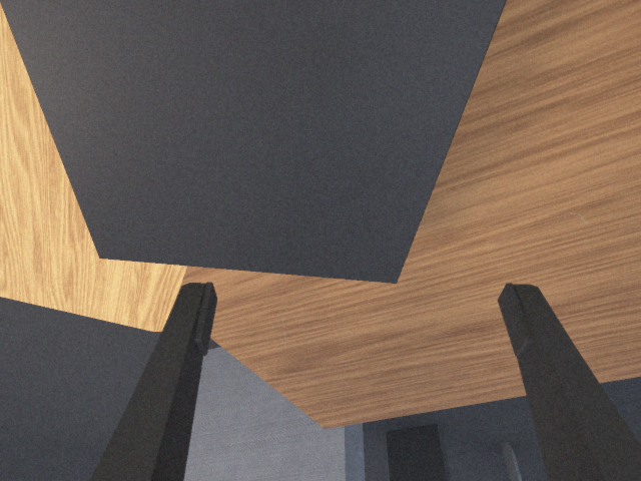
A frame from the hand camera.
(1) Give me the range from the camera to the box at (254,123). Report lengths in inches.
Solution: 8.1 inches
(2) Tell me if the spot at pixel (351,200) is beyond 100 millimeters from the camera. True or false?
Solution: true
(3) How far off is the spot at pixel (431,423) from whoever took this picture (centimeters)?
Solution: 222.1 centimeters
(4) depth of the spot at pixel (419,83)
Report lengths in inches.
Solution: 7.4 inches
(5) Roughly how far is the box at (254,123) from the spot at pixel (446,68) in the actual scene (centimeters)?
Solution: 8.8 centimeters
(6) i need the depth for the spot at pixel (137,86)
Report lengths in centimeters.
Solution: 19.2 centimeters
